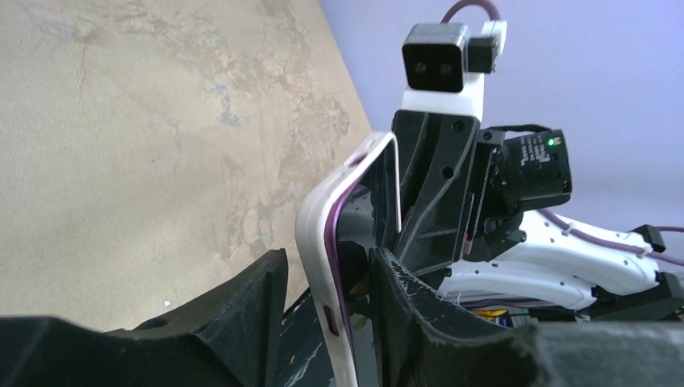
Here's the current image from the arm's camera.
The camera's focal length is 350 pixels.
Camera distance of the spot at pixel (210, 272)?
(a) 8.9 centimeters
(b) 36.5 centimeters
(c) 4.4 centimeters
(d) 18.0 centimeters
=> b
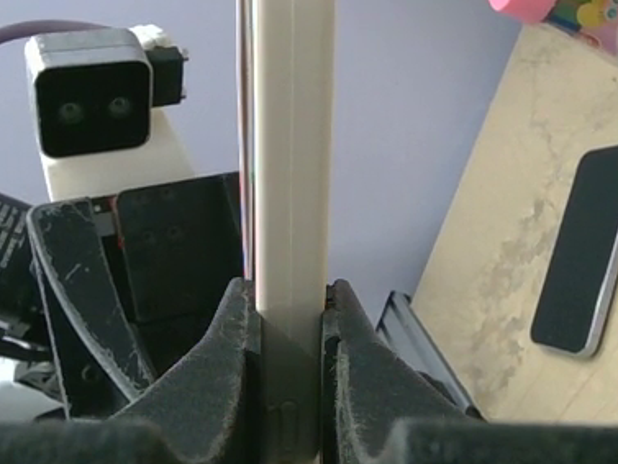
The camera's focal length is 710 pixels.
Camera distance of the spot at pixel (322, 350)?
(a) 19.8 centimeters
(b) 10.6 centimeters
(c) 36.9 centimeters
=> b
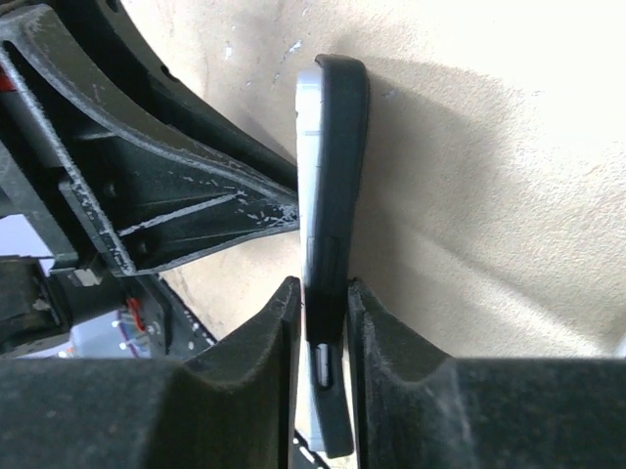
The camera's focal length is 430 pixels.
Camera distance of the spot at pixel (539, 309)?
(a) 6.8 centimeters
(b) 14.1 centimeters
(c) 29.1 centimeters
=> b
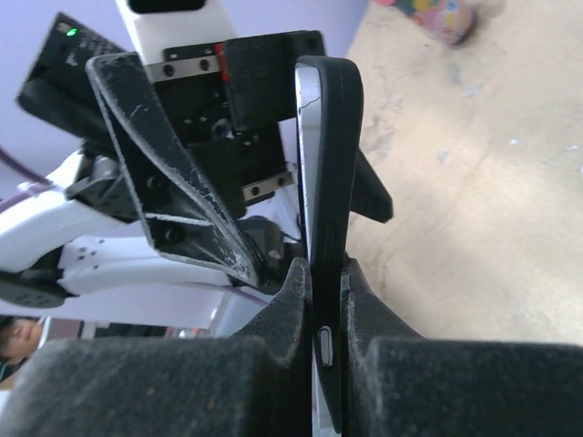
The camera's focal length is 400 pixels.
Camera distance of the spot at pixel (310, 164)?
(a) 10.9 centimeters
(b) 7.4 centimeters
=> a
